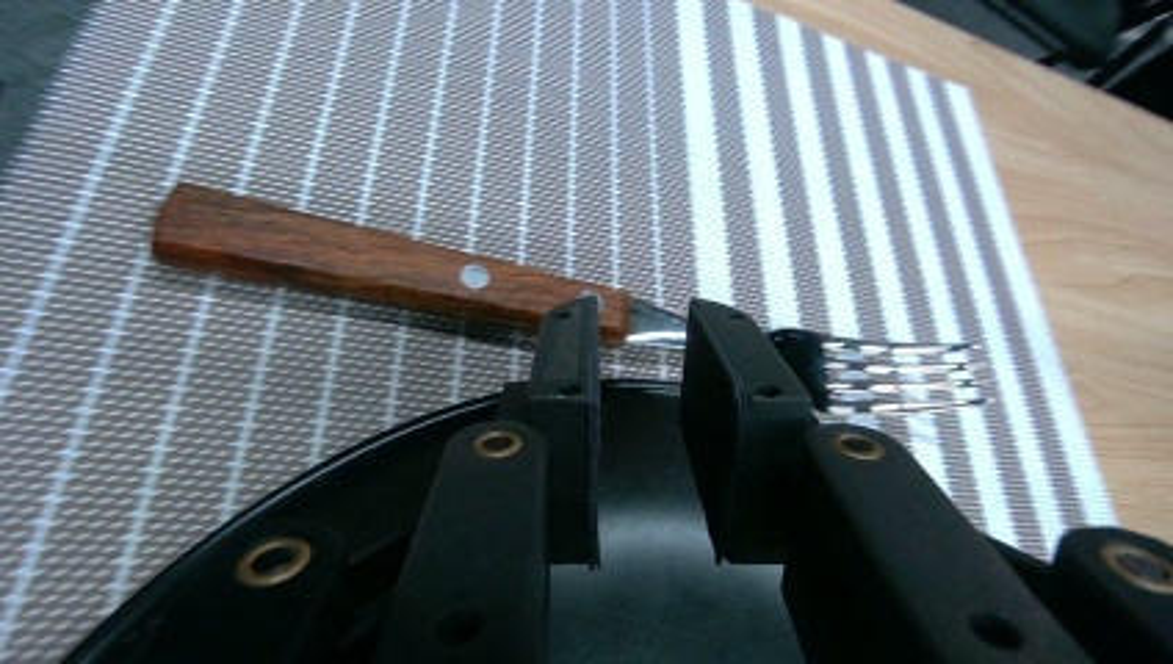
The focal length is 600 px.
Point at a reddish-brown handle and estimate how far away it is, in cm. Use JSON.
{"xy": [225, 233], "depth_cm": 11.8}
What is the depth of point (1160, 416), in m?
0.224
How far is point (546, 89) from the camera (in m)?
0.175
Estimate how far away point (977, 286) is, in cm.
21.5
